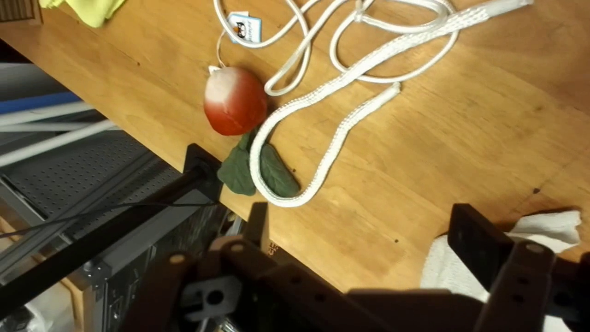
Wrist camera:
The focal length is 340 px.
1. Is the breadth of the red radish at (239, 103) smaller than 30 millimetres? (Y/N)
N
